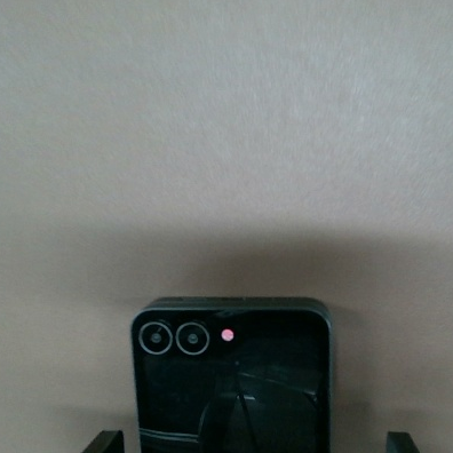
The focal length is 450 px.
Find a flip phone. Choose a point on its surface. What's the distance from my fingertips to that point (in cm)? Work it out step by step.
Where the fingertips would meet: at (256, 442), depth ≈ 16.4 cm
Flip phone: at (233, 406), depth ≈ 15.0 cm
Ahead = object depth - fingertip depth = 15.0 - 16.4 = -1.4 cm
Right of the fingertips ≈ -0.7 cm
Down from the fingertips ≈ -1.8 cm
Total distance = √(ahead² + right² + down²) = √((-1.4)² + (-0.7)² + (-1.8)²) = 2.4 cm
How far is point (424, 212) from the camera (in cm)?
15.2
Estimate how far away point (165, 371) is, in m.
0.150
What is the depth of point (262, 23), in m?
0.142
